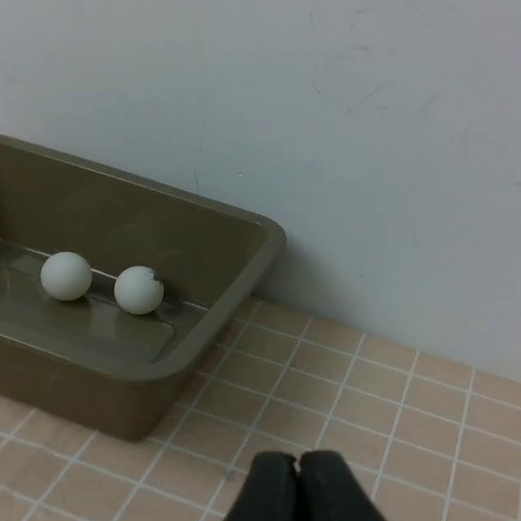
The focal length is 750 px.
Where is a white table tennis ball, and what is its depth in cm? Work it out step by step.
Location: (140, 289)
Edges: (114, 290), (163, 290)
Size in pixels = 163 - 114 = 49 px
Actual size ≈ 4.0 cm
Depth = focal length · actual size / size in pixels = 750 · 4.0 / 49 = 61.2 cm
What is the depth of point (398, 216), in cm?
59.7
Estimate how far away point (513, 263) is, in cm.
58.3
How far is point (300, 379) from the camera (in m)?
0.592
